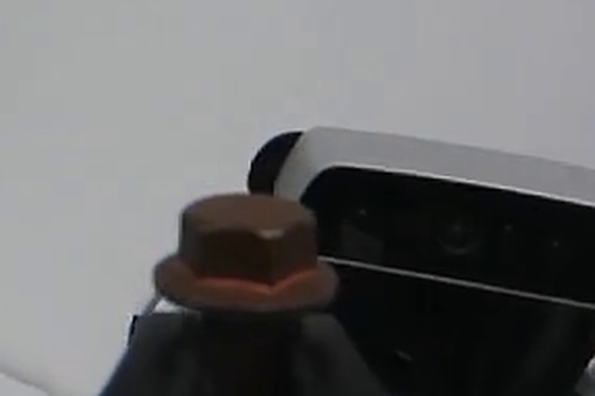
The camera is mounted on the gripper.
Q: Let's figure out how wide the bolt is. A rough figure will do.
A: About 16 millimetres
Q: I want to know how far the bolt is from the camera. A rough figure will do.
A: About 105 millimetres
